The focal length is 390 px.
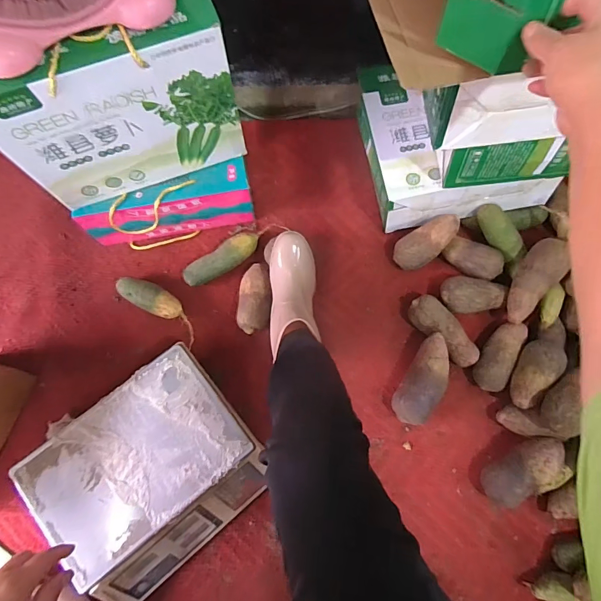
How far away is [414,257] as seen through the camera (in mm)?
802

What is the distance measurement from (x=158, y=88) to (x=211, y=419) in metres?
0.53

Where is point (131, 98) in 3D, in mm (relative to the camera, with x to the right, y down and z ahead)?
(-247, -297, 577)

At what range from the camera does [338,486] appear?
0.42m

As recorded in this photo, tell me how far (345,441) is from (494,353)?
45.7 centimetres

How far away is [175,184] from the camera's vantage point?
76.2cm

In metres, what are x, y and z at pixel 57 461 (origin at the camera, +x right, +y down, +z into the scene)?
(-0.406, 0.269, 0.669)

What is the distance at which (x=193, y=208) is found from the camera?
787 millimetres

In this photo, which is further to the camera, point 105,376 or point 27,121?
point 105,376

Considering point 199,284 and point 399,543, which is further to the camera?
point 199,284

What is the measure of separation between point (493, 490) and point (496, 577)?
0.15m

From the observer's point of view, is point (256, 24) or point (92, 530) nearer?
point (92, 530)

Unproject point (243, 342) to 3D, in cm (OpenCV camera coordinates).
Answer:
(-11.7, 8.7, 82.5)

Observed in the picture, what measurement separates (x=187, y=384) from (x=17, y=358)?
39.1cm

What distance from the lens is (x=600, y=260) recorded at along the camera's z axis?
27.8cm

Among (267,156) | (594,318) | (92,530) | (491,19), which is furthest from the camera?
(267,156)

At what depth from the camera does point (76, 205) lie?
727 mm

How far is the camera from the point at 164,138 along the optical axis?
66.5 cm

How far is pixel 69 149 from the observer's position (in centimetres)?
61.9

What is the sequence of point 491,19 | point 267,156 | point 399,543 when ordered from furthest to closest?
point 267,156
point 399,543
point 491,19

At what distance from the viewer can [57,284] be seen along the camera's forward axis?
86.1cm

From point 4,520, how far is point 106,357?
339 mm

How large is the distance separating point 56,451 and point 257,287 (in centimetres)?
44.7
